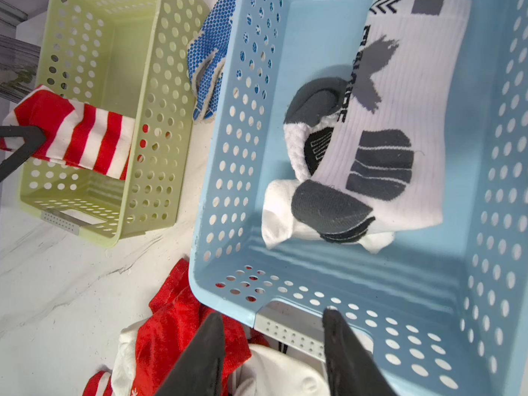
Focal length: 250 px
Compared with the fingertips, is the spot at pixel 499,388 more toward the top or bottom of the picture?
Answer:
Bottom.
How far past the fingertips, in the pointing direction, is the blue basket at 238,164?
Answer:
Approx. 15.8 cm.
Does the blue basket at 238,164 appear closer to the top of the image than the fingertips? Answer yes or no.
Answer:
Yes.
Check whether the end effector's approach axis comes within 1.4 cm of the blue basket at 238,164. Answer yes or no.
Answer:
no
